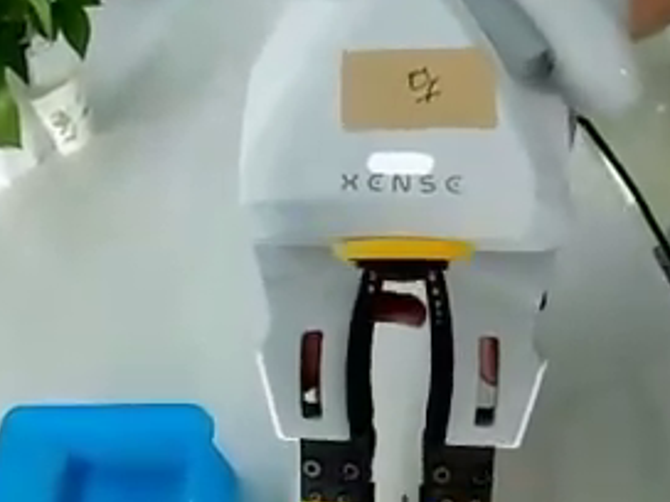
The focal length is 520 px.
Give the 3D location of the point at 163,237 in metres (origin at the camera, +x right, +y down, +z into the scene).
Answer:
(-0.132, -0.011, 0.385)

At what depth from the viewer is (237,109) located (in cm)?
52.5

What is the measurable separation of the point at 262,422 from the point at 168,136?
355mm

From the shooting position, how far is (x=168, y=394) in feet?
0.911

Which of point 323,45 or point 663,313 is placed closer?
point 323,45

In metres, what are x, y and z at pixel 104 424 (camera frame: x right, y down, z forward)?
(-0.108, 0.077, 0.213)

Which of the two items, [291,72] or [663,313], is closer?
[291,72]

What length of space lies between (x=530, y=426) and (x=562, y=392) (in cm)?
2.7

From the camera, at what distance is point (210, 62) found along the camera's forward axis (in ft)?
2.141

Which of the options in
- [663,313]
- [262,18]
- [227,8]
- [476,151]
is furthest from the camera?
[227,8]

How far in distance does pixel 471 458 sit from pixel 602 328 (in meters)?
0.158

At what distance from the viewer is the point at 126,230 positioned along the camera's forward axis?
40.2 centimetres

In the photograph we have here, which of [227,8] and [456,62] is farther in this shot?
[227,8]

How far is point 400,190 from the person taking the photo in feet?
0.263

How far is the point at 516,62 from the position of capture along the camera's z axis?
8.4cm

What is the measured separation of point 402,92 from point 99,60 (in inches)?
35.22

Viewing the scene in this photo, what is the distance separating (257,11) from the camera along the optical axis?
0.819m

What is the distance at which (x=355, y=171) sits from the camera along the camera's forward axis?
0.268ft

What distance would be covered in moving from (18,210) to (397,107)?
523mm

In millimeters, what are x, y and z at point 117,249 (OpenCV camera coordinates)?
(-172, -3, 385)

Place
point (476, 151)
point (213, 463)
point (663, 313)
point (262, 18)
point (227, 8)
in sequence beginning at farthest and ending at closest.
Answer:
point (227, 8)
point (262, 18)
point (663, 313)
point (213, 463)
point (476, 151)

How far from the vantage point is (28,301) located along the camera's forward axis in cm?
36.3

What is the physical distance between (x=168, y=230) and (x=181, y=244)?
0.025 m
